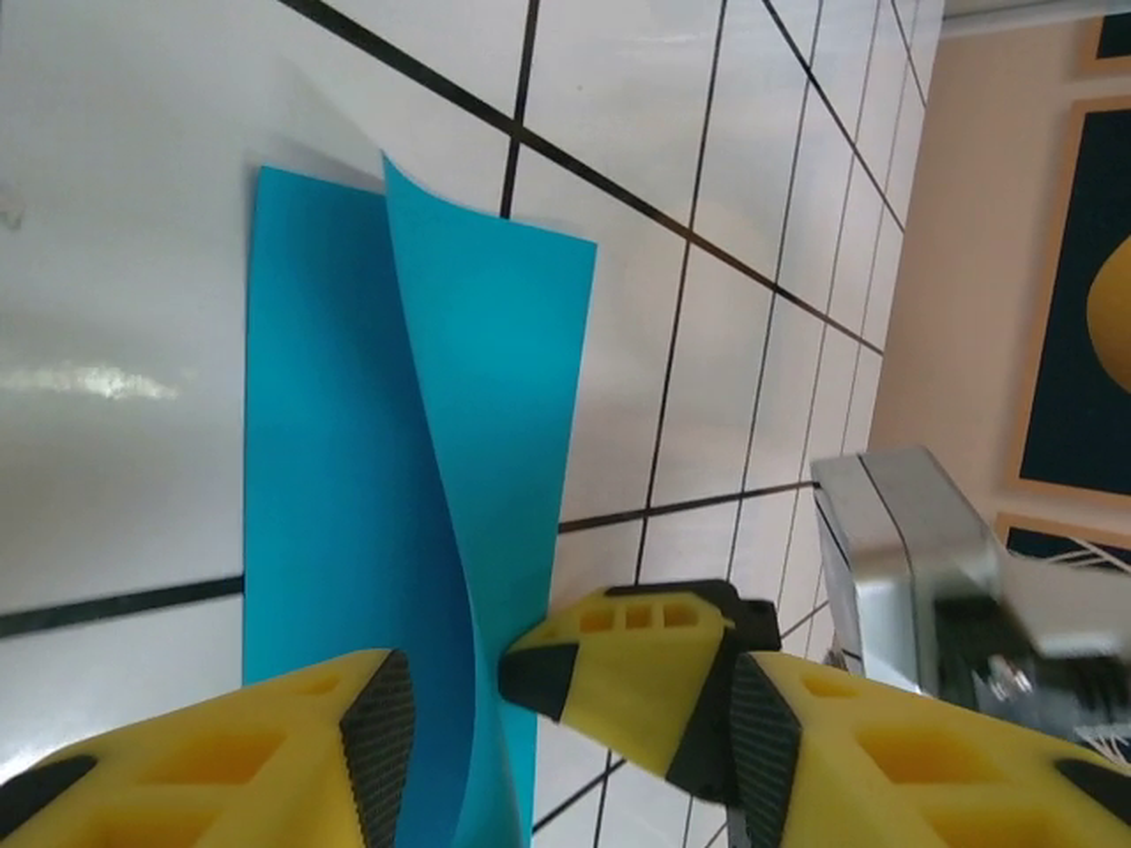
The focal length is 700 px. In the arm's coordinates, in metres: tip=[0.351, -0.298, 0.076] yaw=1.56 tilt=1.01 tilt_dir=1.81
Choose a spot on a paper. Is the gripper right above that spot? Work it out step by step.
Paper: at (336, 442)
Going straight down, the gripper lands at: (273, 566)
Offset right in the picture ~ 0.015 m
Offset up in the picture ~ 0.020 m
Picture right, in the arm's axes = (cos(yaw), sin(yaw)) = (cos(1.56), sin(1.56)) = (0.011, 1.000)
Picture up, in the arm's axes = (-sin(yaw), cos(yaw)) = (-1.000, 0.011)
Move = offset right * picture right + offset up * picture up = 0.015 * (0.011, 1.000) + 0.020 * (-1.000, 0.011) = (-0.020, 0.015) m
Target = tip + move = (0.351, -0.298) + (-0.020, 0.015) = (0.331, -0.283) m
Length of the move = sqrt((-0.020)**2 + 0.015**2) = 0.025 m
Lined up (within 0.02 m)? 0.025 >= 0.02, so no
